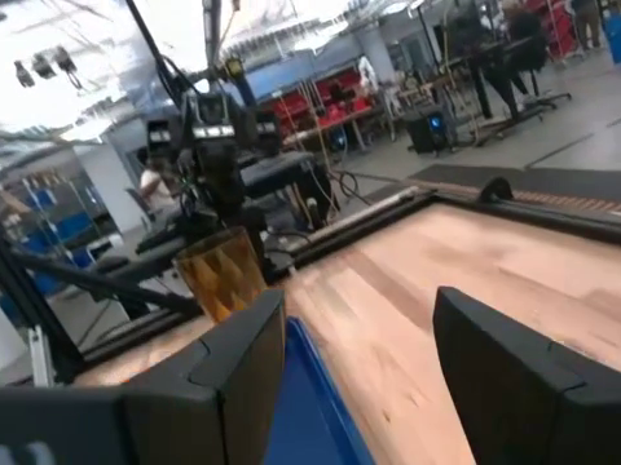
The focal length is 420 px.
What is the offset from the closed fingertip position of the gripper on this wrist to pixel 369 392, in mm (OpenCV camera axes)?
(42, 129, 282)

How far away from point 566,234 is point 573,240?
2.1cm

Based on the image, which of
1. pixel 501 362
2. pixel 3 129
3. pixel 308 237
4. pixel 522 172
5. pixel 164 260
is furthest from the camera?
pixel 3 129

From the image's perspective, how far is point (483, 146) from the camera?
16.360 ft

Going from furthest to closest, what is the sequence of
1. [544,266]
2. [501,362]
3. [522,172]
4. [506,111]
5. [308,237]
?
[506,111] → [522,172] → [308,237] → [544,266] → [501,362]

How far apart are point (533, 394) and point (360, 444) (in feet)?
0.919

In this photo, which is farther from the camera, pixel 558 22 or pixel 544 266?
pixel 558 22

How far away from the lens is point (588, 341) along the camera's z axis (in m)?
0.337

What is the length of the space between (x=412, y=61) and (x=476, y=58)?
2.596 feet

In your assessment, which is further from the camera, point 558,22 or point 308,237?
point 558,22

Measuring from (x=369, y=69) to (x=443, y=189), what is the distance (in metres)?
5.043

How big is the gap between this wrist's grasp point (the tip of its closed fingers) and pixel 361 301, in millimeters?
466

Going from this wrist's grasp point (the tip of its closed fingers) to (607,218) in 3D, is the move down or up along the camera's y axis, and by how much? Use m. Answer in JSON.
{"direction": "up", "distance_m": 0.035}

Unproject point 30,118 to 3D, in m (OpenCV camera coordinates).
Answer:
(-3.154, -1.289, 4.805)

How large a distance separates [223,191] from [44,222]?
16.489 ft

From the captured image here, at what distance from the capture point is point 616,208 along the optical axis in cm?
253.6

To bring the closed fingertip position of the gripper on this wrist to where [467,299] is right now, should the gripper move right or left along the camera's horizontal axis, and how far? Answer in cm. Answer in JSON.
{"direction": "right", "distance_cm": 2.3}

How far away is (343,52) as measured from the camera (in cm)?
533.2

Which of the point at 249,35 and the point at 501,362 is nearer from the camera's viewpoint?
the point at 501,362

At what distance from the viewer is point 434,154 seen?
5.495m

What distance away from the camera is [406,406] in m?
0.353

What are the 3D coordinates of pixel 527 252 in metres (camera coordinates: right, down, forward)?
(0.265, 0.025, 0.508)

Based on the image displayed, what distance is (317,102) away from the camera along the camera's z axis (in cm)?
536.3

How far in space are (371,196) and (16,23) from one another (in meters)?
4.212

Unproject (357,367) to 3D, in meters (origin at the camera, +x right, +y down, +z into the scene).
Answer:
(0.049, 0.140, 0.434)

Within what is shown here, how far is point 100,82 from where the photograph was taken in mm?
4924

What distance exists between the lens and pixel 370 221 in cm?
84.0
